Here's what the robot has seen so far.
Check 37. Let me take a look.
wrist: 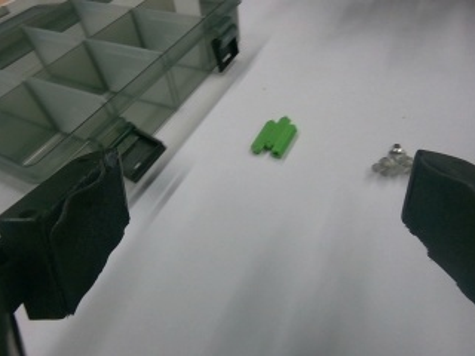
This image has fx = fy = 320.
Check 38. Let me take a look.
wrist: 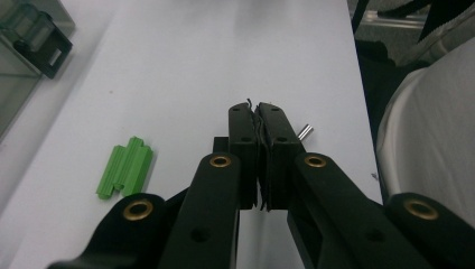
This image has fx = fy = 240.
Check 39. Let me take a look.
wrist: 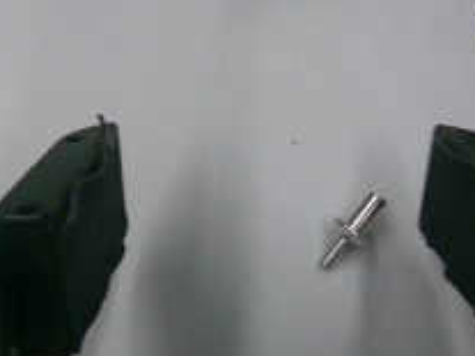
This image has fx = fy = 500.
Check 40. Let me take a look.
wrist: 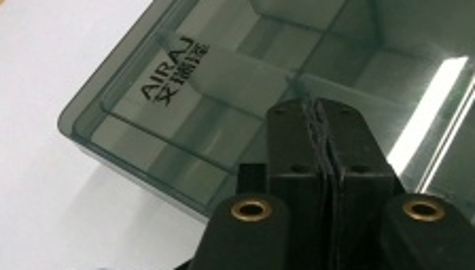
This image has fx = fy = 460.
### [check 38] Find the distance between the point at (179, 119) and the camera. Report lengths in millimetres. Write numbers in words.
One hundred thirty-two millimetres

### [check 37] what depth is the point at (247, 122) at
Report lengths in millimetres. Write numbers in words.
Two hundred six millimetres

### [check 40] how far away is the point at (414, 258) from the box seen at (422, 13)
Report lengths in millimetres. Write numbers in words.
One hundred sixteen millimetres

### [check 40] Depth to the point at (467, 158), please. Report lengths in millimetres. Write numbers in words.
One hundred eight millimetres

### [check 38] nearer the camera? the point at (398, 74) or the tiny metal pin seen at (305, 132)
The tiny metal pin seen at (305, 132)

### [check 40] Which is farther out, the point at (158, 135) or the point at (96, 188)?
The point at (96, 188)

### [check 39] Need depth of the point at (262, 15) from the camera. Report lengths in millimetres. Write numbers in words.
One hundred forty-eight millimetres

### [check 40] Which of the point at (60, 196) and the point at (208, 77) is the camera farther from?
The point at (60, 196)

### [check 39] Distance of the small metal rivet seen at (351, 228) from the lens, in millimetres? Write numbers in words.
One hundred thirteen millimetres

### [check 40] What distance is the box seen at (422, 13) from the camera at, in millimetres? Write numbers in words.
One hundred fifty-six millimetres

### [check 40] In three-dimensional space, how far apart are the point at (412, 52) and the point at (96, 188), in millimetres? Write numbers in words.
One hundred forty-three millimetres

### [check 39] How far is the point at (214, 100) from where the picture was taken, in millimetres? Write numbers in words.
One hundred thirty-four millimetres

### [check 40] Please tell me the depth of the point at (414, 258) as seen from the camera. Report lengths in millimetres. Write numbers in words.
Sixty-four millimetres

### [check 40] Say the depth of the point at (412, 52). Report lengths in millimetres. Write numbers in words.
One hundred seventy-five millimetres

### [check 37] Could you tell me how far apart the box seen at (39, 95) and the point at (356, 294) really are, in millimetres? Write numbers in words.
Two hundred one millimetres

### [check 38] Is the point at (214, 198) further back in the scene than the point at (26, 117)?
No

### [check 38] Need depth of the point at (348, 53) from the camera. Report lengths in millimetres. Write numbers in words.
One hundred fifty-four millimetres

